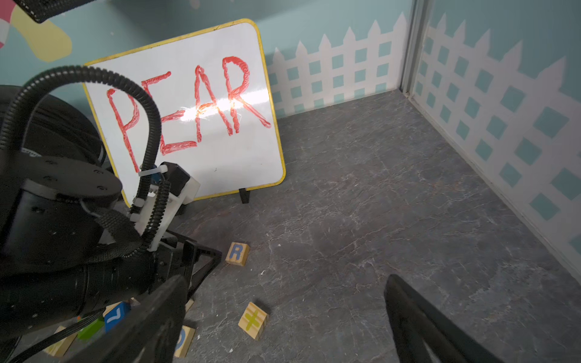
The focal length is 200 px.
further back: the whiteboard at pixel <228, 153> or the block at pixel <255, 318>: the whiteboard
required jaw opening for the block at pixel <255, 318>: 3.2 cm
